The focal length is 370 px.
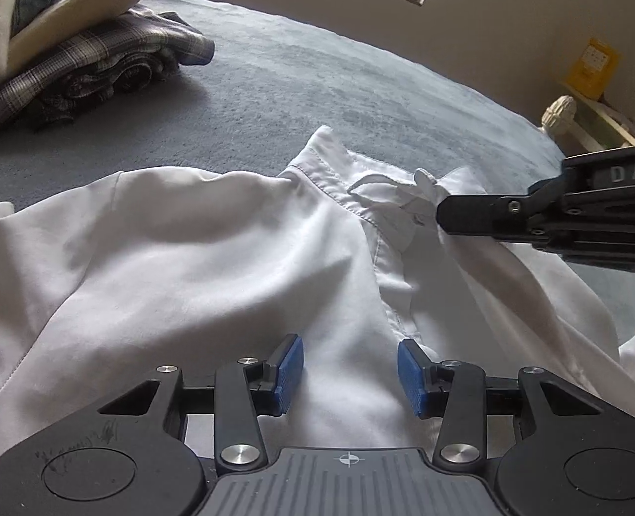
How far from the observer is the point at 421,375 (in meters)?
0.10

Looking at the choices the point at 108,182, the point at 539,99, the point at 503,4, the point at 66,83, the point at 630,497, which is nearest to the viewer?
the point at 630,497

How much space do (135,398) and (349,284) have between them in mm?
127

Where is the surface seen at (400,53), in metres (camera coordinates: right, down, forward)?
(0.306, -0.801, 1.286)

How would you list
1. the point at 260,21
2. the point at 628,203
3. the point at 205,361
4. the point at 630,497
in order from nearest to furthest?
the point at 630,497, the point at 628,203, the point at 205,361, the point at 260,21

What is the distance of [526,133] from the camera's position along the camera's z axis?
0.68 m

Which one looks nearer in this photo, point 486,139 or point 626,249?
point 626,249

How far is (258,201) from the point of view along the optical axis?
210mm

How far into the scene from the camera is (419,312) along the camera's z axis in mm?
192

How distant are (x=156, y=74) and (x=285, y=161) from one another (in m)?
0.16

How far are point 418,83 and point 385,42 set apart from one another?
2.734 ft

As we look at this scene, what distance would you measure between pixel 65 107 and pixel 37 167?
0.211 ft

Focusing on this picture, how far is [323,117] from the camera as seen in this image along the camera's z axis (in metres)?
0.35

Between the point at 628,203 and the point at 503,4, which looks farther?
the point at 503,4

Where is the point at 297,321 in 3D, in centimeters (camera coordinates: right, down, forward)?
(-0.9, 2.9, 16.9)

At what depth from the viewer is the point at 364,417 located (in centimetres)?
14.6

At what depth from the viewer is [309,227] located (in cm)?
20.7

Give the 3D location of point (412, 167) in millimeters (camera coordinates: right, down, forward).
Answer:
(88, -86, 340)

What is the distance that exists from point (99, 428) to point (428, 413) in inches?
3.38

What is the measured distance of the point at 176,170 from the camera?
0.19 m

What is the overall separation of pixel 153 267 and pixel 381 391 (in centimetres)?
11.4

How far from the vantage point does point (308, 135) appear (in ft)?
1.03

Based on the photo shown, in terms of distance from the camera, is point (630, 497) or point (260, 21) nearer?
point (630, 497)
